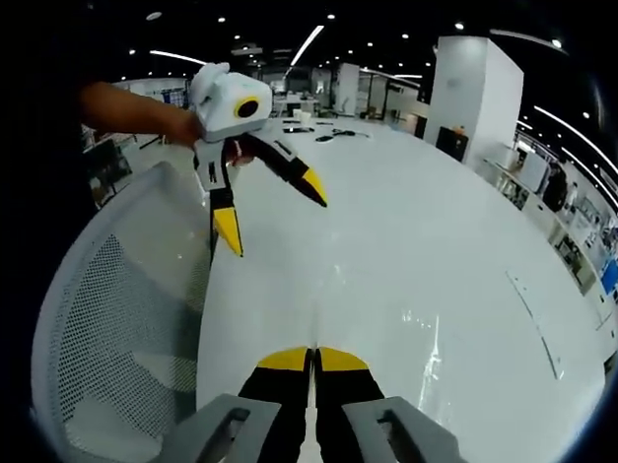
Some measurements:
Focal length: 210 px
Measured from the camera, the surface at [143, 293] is 188 millimetres away.
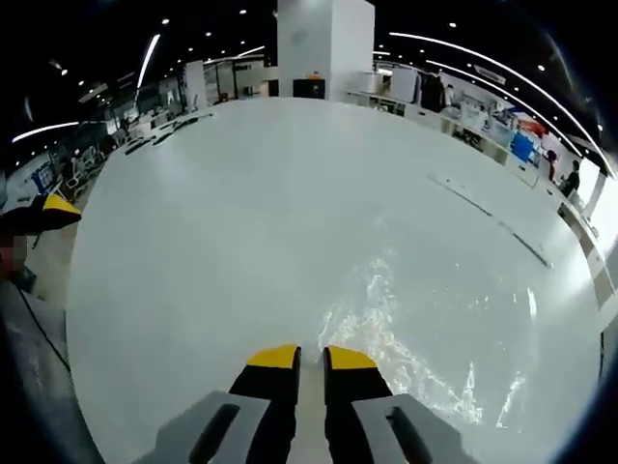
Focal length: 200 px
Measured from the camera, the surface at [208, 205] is 234 millimetres away.
